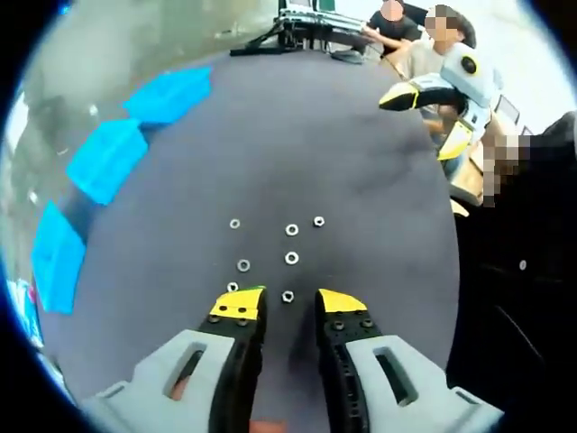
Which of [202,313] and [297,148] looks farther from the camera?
[297,148]

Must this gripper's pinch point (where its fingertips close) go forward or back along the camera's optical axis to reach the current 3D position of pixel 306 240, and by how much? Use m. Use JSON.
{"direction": "forward", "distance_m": 0.028}

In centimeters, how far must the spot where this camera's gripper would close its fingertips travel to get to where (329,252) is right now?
4.2

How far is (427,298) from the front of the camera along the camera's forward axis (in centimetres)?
12.5

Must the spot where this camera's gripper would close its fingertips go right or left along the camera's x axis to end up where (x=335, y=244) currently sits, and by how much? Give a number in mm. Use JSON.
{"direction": "right", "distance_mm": 36}

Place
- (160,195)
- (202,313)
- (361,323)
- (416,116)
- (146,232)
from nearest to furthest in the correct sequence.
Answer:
1. (361,323)
2. (202,313)
3. (146,232)
4. (160,195)
5. (416,116)

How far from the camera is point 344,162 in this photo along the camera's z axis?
197 mm

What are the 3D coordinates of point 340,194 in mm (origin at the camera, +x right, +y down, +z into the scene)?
(43, -15, 176)

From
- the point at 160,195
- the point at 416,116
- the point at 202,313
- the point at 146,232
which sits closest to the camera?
the point at 202,313

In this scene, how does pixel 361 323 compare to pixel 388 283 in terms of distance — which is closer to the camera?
pixel 361 323

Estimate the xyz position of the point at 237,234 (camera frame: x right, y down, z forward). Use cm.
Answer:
(-4.7, 2.0, 15.3)

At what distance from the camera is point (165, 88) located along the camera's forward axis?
0.281 metres

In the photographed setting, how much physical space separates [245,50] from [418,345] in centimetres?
73.9

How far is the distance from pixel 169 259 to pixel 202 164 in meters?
0.108

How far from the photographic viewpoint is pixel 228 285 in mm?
130

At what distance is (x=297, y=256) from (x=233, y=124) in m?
0.191

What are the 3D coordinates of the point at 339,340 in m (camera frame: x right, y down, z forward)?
(0.018, 0.050, 0.060)

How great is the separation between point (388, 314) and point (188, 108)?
388 mm

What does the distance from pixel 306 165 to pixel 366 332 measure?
0.533ft

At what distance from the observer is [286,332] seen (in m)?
0.116

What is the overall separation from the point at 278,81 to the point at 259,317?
0.376m

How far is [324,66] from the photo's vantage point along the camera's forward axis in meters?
0.380

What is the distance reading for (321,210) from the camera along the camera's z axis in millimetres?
167

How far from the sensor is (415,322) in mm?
115

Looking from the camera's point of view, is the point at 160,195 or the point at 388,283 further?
the point at 160,195

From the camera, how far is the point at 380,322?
0.118 meters

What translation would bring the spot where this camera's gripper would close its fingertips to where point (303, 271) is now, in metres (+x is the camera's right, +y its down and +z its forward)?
(0.009, -0.005, 0.016)
